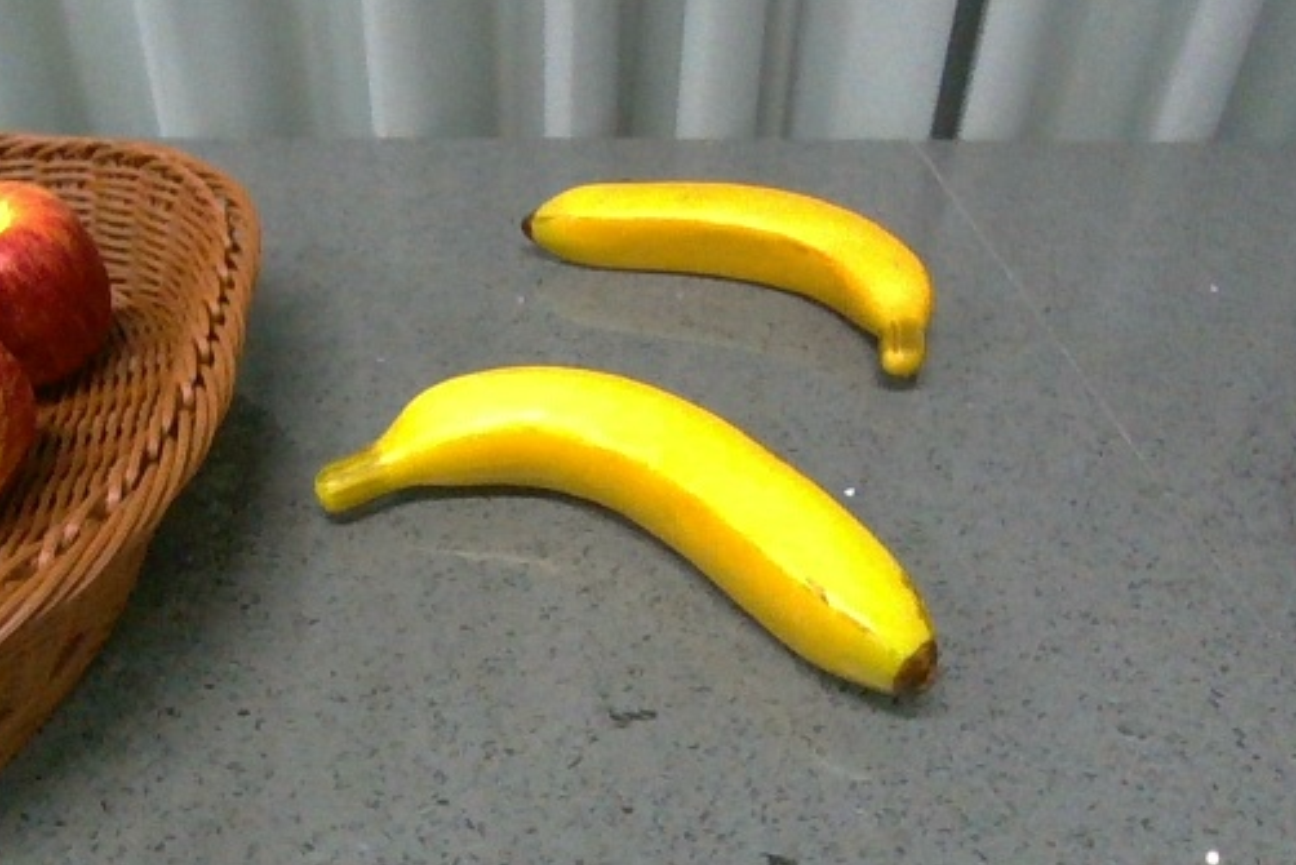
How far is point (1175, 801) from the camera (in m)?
0.251
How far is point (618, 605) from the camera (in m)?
0.307
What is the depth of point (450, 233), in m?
0.522
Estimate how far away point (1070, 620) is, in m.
0.300
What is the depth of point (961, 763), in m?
0.260
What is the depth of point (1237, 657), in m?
0.289
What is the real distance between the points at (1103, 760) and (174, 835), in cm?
23.6
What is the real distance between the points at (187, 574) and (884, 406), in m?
0.265
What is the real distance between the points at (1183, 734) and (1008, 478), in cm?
10.8
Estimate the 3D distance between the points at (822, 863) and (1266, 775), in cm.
12.2
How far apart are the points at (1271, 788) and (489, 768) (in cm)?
19.9
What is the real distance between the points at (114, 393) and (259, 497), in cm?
7.7
